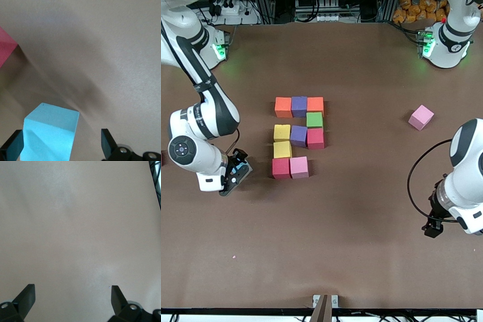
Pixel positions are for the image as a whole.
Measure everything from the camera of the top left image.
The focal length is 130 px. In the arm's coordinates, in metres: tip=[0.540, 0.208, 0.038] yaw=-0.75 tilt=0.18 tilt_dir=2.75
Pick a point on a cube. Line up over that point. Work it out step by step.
Cube: at (50, 134)
Going straight down, the gripper lands at: (62, 130)
Offset right in the picture ≈ -0.009 m
Offset up in the picture ≈ 0.007 m (as if seen from straight overhead; perspective puts the point's pixel below the landing spot)
Picture right, in the arm's axes = (cos(yaw), sin(yaw)) = (cos(-0.75), sin(-0.75)) = (0.732, -0.682)
Picture up, in the arm's axes = (-sin(yaw), cos(yaw)) = (0.682, 0.732)
Move = offset right × picture right + offset up × picture up = -0.009 × (0.732, -0.682) + 0.007 × (0.682, 0.732) = (-0.002, 0.011) m
Goal = tip + move = (0.540, 0.208) + (-0.002, 0.011) = (0.538, 0.219) m
Distance to move = √((-0.002)² + 0.011²) = 0.011 m
Already lined up (within 0.02 m)? 0.011 < 0.02, so yes
